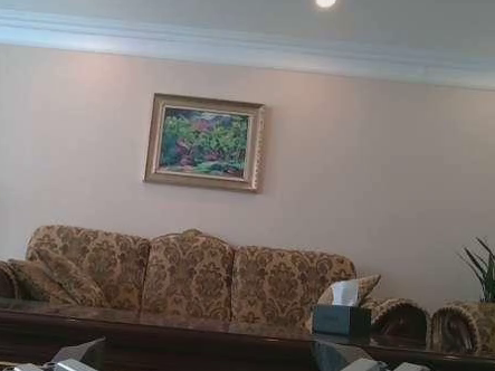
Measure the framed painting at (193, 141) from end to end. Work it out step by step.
Physical span ≈ 78.8 cm
Opposite edges: (150, 136), (262, 149)
Apparent span = √((262 − 150)² + (149 − 136)²) = 113 px
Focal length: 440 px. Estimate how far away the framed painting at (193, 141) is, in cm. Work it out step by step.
Depth = focal length × physical span / apparent span = 440 × 78.8 / 113 = 306.8 cm
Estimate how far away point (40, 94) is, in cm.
309.8
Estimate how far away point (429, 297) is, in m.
2.924
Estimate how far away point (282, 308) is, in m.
2.561
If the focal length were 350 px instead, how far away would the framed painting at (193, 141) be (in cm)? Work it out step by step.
Depth = focal length × physical span / apparent span = 350 × 78.8 / 113 = 244.1 cm
